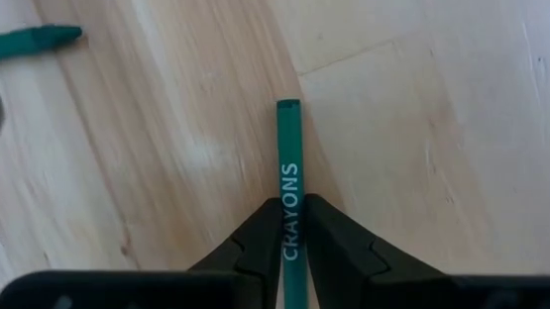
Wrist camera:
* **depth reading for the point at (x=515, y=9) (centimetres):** 9.3
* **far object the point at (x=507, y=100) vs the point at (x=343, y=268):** point at (x=507, y=100)
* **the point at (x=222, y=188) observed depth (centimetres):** 10.0
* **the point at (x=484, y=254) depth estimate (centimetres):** 9.9
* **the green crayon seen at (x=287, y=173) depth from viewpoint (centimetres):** 9.5
